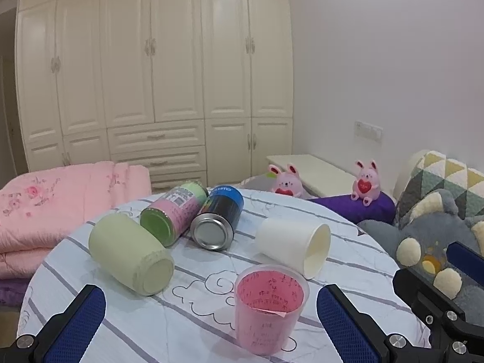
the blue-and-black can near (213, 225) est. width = 6 centimetres.
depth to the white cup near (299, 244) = 29 centimetres.
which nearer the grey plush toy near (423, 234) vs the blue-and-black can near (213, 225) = The blue-and-black can.
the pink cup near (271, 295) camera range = 24 centimetres.
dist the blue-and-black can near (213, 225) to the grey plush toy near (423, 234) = 70 centimetres.
